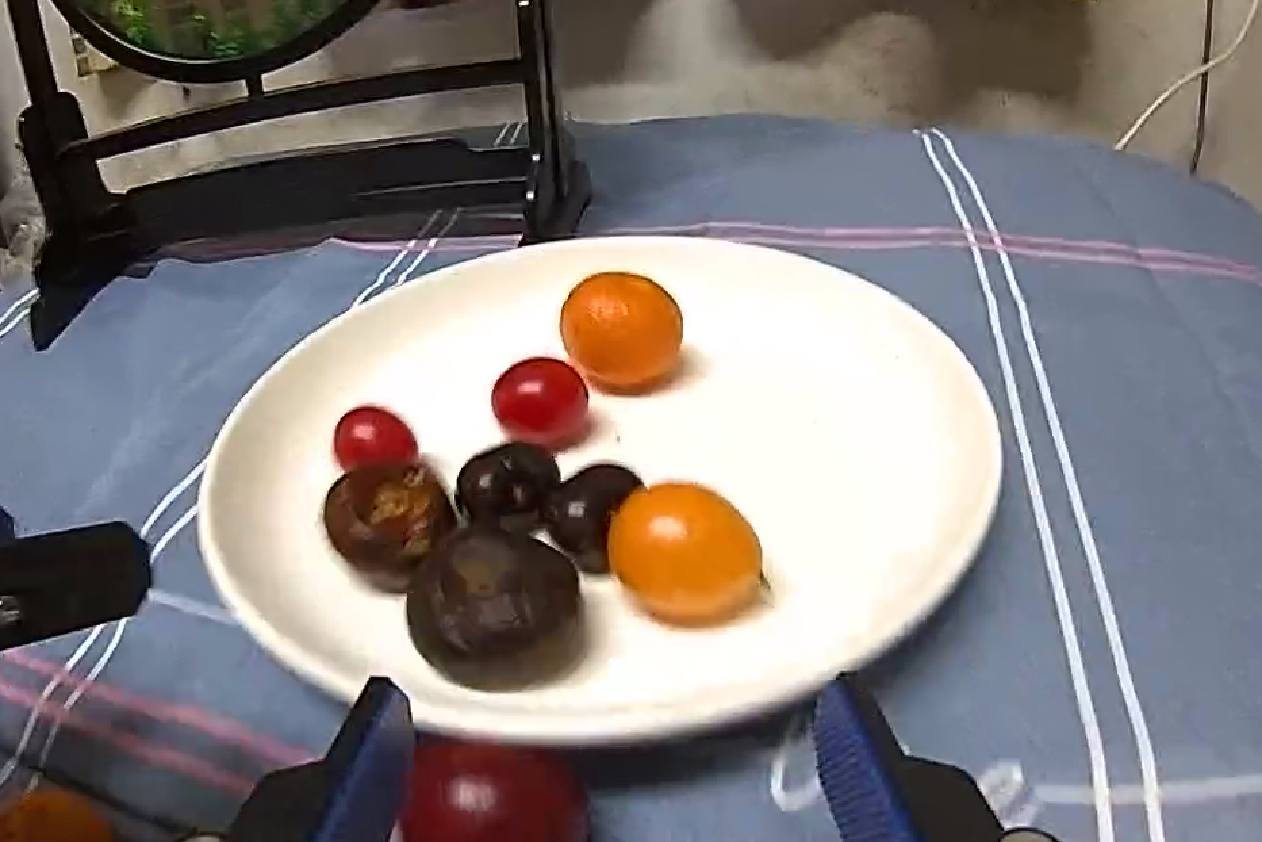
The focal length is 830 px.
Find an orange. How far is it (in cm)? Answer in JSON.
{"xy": [618, 326], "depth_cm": 29.2}
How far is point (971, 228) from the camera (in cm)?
37.5
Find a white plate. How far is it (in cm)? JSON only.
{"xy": [814, 400], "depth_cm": 29.1}
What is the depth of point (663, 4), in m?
0.91
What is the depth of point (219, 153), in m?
1.15
